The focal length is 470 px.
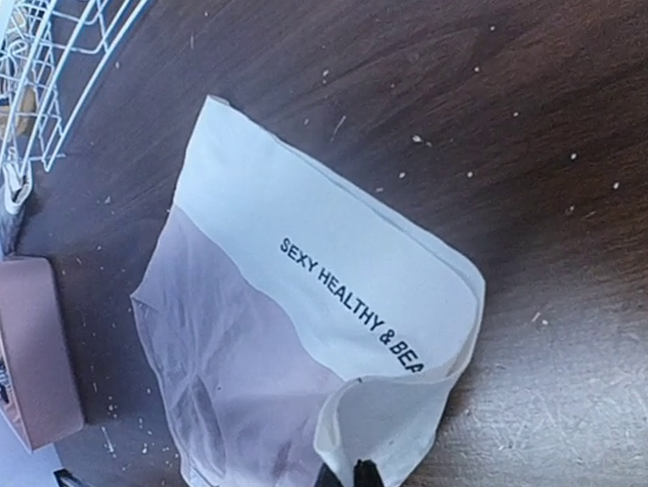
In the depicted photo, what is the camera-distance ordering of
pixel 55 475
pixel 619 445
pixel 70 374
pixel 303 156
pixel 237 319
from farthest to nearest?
pixel 55 475
pixel 70 374
pixel 237 319
pixel 303 156
pixel 619 445

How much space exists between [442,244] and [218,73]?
0.530ft

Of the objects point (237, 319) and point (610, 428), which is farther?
point (237, 319)

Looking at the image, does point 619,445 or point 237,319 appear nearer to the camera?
point 619,445

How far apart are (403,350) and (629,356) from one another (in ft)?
0.30

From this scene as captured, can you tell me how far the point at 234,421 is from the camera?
283 mm

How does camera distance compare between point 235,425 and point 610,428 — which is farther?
point 235,425

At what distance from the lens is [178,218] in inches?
11.52

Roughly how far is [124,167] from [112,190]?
3.0 centimetres

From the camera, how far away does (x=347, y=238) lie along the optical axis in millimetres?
208

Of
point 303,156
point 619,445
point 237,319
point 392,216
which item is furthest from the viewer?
point 237,319

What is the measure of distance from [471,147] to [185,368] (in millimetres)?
249

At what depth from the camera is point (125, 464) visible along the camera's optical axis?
0.44 metres

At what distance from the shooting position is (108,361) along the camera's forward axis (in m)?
0.41

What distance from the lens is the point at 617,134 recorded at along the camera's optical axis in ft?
0.42

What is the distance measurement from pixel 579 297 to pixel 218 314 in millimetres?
205

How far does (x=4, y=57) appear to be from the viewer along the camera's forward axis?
45.1 centimetres

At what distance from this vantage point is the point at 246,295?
25.8cm

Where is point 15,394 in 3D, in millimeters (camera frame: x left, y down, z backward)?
(345, 169, -427)

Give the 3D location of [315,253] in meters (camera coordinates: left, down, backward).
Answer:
(0.004, 0.005, -0.220)

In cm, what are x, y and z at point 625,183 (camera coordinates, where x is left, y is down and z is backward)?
(-9.8, -1.9, -13.0)

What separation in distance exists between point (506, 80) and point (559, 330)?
92 millimetres

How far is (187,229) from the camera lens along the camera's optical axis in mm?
288
